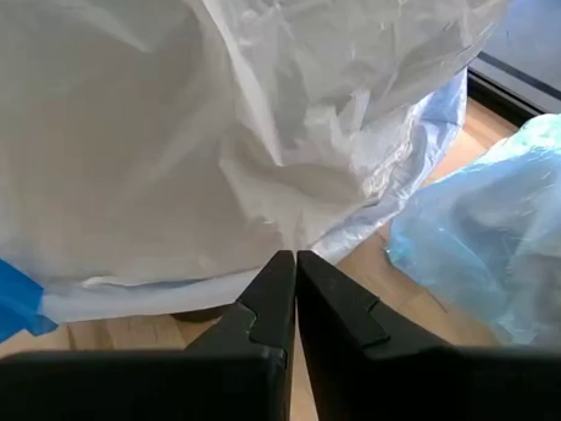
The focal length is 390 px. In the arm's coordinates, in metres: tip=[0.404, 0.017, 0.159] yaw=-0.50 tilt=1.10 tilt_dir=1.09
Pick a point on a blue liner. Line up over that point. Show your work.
Blue liner: at (542, 226)
Going straight down, the gripper lands: below the image
Offset right in the image ≈ 0.147 m
Offset up in the image ≈ 0.081 m
Image right, in the arm's axes = (cos(yaw), sin(yaw)) = (cos(-0.50), sin(-0.50)) = (0.878, -0.479)
Image up, in the arm's axes = (-sin(yaw), cos(yaw)) = (0.479, 0.878)
Move = offset right * image right + offset up * image up = 0.147 * (0.878, -0.479) + 0.081 * (0.479, 0.878) = (0.168, 0.001) m
Target = tip + move = (0.404, 0.017) + (0.168, 0.001) = (0.572, 0.018) m
Length of the move = sqrt(0.168^2 + 0.001^2) = 0.168 m
Lined up before the move (within 0.02 m)? 0.168 >= 0.02, so no
